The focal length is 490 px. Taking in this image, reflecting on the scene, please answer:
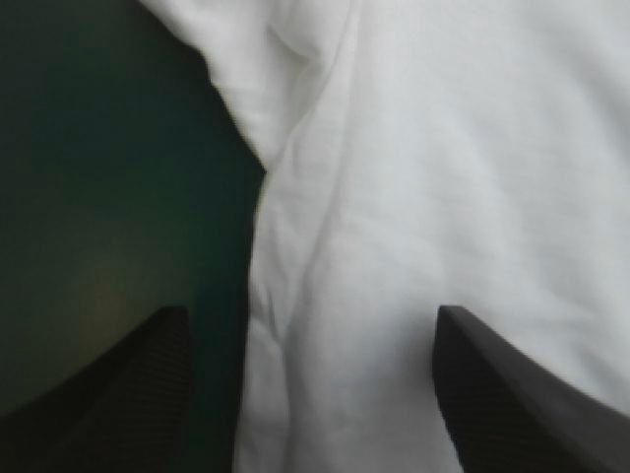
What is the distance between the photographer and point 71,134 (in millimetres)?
141

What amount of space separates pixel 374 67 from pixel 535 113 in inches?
1.87

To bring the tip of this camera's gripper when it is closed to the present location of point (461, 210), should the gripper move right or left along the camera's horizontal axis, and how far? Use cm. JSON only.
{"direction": "right", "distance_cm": 4.1}

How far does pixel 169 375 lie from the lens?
4.09 inches

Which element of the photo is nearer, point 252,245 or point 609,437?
point 609,437

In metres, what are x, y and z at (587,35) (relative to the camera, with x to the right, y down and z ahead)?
(0.079, -0.051, 0.142)

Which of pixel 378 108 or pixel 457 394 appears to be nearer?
pixel 457 394

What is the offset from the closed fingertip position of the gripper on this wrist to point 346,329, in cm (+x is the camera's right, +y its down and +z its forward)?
(0.8, 0.1, 1.5)

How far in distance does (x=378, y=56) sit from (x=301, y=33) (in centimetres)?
2.3

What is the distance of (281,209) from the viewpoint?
0.136 metres

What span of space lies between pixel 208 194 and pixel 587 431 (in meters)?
0.104

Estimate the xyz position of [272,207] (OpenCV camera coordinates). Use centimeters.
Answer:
(-1.1, -0.1, 13.6)

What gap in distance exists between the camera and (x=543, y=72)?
14.1 cm

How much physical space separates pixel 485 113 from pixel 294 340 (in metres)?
0.084

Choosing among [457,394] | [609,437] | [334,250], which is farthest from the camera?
[334,250]

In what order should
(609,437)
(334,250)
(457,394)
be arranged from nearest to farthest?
(609,437) → (457,394) → (334,250)

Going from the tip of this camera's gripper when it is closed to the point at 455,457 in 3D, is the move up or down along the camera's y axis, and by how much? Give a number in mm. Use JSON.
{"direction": "down", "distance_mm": 35}

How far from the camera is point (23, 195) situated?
140mm

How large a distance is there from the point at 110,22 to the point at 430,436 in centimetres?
14.6

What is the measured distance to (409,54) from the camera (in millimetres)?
142

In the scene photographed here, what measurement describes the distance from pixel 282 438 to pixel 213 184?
0.234 ft

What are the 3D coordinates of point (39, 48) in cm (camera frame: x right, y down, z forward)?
(-7.8, -4.7, 14.1)

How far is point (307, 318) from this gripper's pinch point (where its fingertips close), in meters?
0.015

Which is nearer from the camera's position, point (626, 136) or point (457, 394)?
point (457, 394)

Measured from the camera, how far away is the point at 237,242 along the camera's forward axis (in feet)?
0.450

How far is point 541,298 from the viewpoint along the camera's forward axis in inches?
5.34

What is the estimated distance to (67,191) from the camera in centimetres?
14.0
